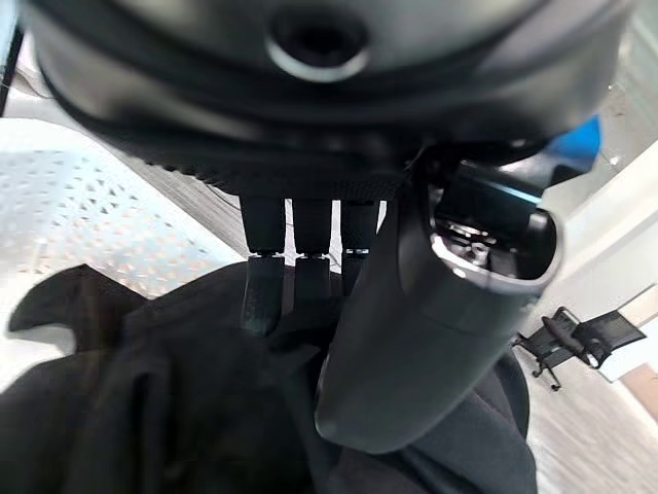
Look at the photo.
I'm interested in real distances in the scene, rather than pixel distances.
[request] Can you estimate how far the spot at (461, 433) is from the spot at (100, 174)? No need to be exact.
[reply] roughly 27 cm
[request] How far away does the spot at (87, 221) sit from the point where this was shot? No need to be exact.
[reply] roughly 24 cm
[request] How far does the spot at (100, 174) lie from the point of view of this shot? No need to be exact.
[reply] roughly 22 cm
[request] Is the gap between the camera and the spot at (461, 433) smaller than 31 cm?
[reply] yes
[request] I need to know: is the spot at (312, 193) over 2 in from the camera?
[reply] yes
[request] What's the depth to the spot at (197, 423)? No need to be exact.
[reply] roughly 17 cm
